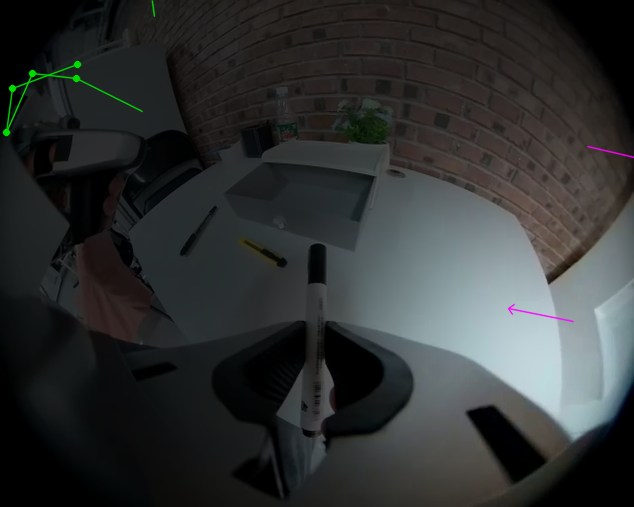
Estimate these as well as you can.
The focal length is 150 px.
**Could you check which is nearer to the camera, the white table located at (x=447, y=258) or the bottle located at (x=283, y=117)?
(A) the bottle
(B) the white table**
B

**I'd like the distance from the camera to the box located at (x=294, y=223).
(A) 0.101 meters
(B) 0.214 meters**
B

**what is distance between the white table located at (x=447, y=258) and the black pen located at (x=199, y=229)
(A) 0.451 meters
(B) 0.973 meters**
A

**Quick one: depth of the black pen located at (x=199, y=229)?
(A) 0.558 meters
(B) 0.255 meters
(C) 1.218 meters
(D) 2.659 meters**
B

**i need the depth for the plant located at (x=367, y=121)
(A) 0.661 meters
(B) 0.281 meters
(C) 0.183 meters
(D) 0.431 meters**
B

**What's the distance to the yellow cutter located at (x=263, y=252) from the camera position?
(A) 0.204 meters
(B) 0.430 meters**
A

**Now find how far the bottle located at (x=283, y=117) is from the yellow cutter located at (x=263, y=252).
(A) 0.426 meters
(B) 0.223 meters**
A

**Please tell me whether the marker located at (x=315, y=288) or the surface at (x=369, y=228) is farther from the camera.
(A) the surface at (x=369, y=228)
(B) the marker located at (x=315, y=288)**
A

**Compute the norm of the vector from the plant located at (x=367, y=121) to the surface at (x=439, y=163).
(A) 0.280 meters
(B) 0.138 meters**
A

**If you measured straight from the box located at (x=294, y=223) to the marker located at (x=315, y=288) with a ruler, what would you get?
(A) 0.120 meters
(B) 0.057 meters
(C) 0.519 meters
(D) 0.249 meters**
A

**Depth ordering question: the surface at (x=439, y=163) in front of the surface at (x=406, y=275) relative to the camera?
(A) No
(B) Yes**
A

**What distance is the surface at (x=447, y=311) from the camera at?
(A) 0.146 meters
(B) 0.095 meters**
A

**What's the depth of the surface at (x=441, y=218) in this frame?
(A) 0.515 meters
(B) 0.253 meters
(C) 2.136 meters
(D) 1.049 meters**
B

